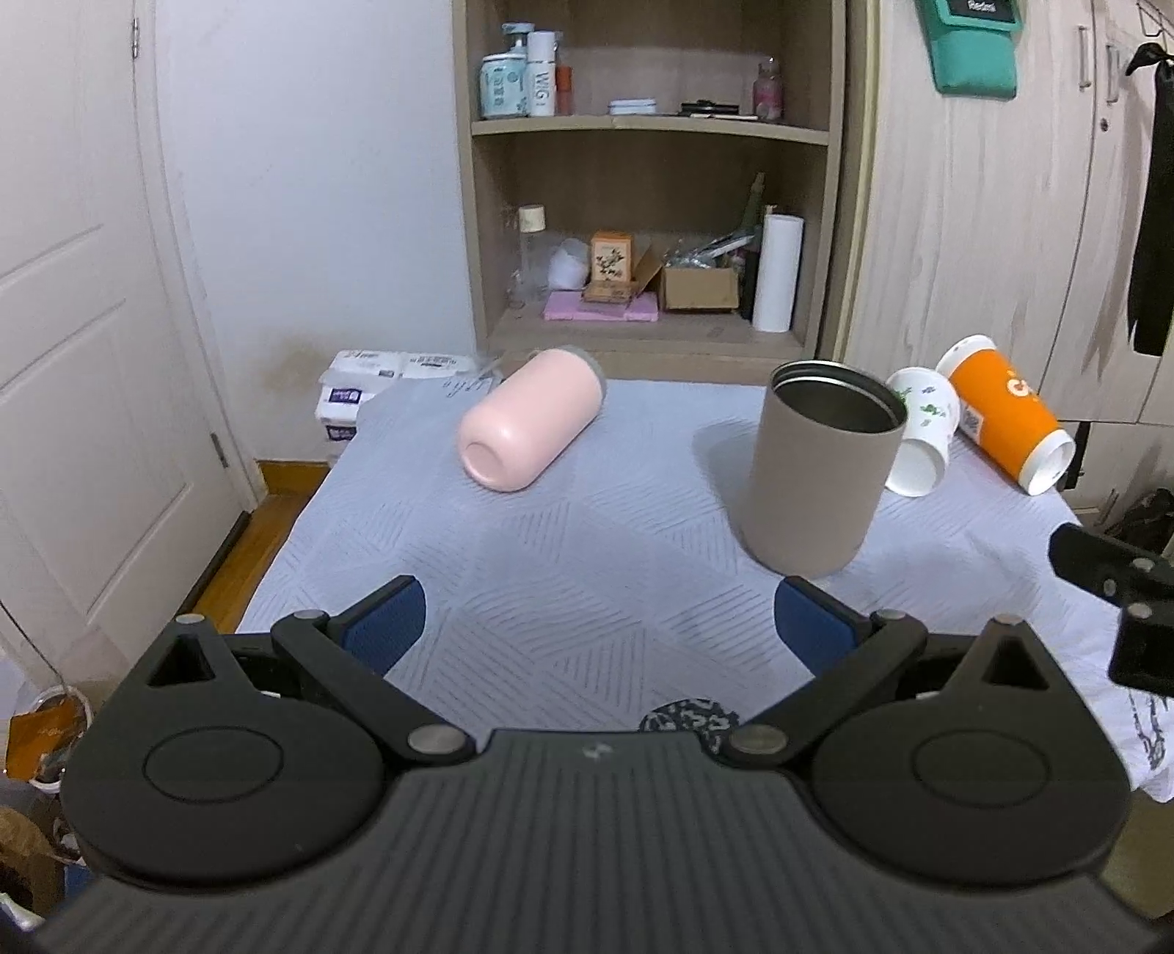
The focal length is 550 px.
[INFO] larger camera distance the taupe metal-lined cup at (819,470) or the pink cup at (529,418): The pink cup.
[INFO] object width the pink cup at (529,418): 6.0 cm.
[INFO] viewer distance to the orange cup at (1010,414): 33.9 cm.
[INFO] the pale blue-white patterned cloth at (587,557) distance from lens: 30.0 cm.
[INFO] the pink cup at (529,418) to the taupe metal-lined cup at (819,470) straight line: 17.2 cm.
